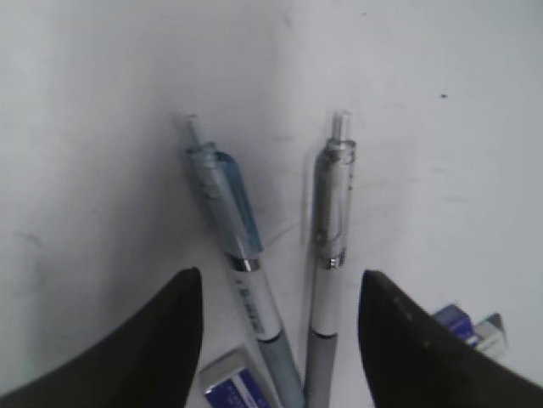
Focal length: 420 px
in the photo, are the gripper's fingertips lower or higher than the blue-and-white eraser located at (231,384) In the photo, the gripper's fingertips appear higher than the blue-and-white eraser located at (231,384).
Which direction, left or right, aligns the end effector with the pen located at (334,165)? Easy: right.
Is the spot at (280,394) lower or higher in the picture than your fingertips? The spot at (280,394) is lower in the picture.
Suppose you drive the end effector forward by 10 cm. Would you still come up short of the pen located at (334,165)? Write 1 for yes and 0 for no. 0
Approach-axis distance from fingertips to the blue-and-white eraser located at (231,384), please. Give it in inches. About 1.2 in.
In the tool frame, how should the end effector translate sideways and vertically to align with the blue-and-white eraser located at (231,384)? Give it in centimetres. Shift 1.9 cm left and 5.8 cm down.
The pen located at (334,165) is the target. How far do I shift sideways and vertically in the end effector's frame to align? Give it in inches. You'd move 0.8 in right and 1.0 in up.
